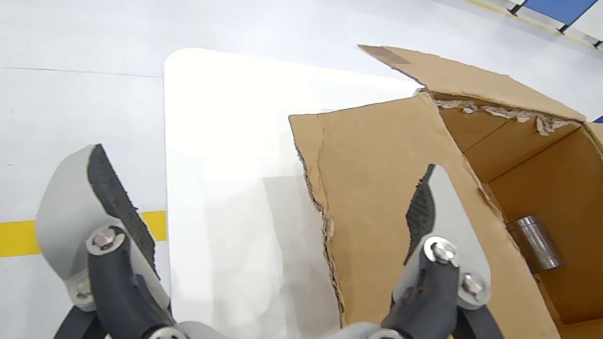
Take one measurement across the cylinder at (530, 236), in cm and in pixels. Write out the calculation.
True size ≈ 7.0 cm
Edge pixels: (520, 218), (549, 269)
Size in pixels = √((549 − 520)² + (269 − 218)²) = 59 px
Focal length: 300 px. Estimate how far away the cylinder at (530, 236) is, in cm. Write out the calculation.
Depth = focal length × true size / size in pixels = 300 × 7.0 / 59 = 35.6 cm
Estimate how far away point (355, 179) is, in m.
0.211
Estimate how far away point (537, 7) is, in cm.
419.4
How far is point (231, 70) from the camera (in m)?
0.419
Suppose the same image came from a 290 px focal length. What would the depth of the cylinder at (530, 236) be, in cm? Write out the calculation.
Depth = focal length × true size / size in pixels = 290 × 7.0 / 59 = 34.4 cm
